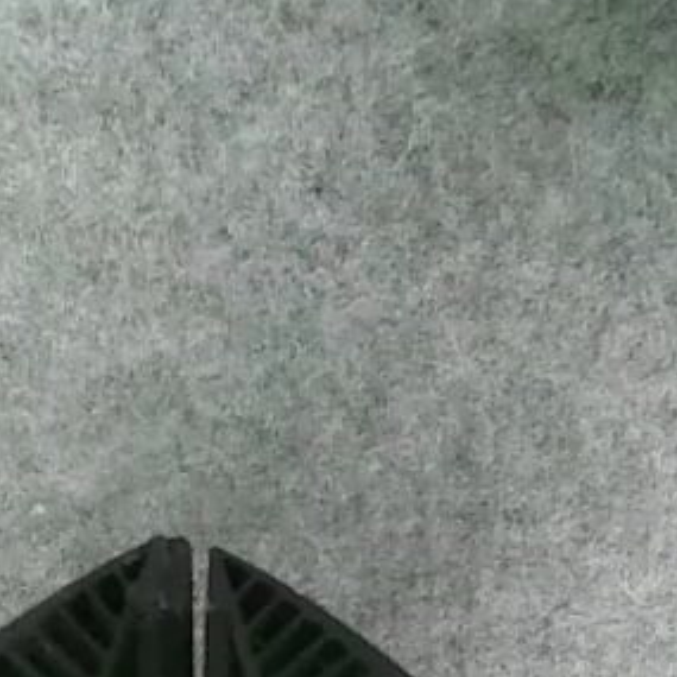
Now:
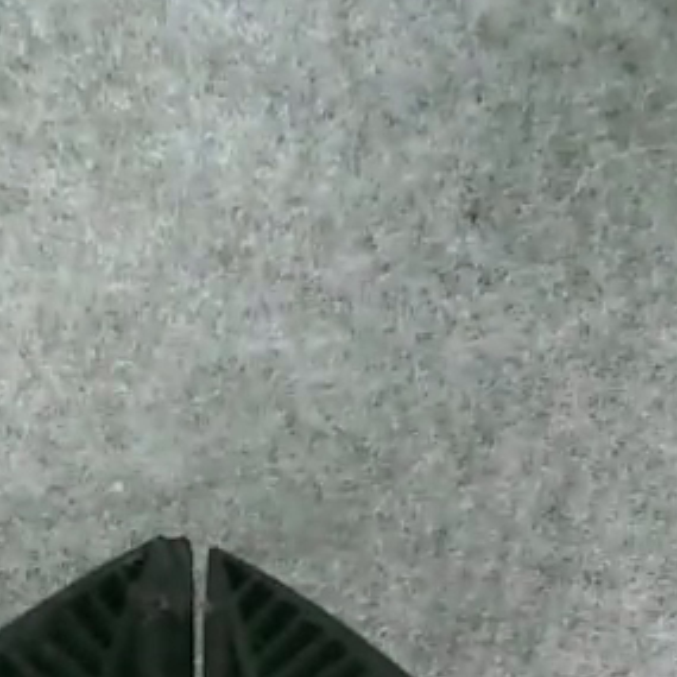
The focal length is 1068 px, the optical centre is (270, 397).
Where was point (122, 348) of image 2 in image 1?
[15, 375]
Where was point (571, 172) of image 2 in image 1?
[400, 132]
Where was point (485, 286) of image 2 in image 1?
[344, 254]
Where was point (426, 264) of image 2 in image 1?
[283, 244]
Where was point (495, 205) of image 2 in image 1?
[336, 176]
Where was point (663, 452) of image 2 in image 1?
[553, 382]
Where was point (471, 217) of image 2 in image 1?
[316, 192]
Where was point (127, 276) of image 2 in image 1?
[5, 308]
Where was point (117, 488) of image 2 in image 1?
[39, 510]
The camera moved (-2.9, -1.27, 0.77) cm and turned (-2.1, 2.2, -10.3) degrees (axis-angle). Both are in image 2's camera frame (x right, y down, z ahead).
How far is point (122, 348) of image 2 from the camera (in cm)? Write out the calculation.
Match in image 1: (15, 375)
Lens distortion: small
Corrected for the turn = (15, 375) rotated by (2.1, -2.2, 10.3) degrees = (-17, 286)
Shift in x = -17 - 122 = -139 px
Pixels from centre = -17 - 270 = -287 px
Depth = (focal length * move right - pixels from centre * move ahead) / shift = (1068 * (-2.9) - (-287) * 0.77) / (-139) = (-3097.2 - (-220.99)) / (-139) = -2876.21 / (-139) = 20.7 cm
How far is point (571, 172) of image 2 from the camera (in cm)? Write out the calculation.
Match in image 1: (400, 132)
Lens distortion: small
Corrected for the turn = (400, 132) rotated by (2.1, -2.2, 10.3) degrees = (409, 116)
Shift in x = 409 - 571 = -162 px
Pixels from centre = 409 - 270 = 139 px
Depth = (focal length * move right - pixels from centre * move ahead) / shift = (1068 * (-2.9) - 139 * 0.77) / (-162) = (-3097.2 - 107.03) / (-162) = -3204.23 / (-162) = 19.8 cm
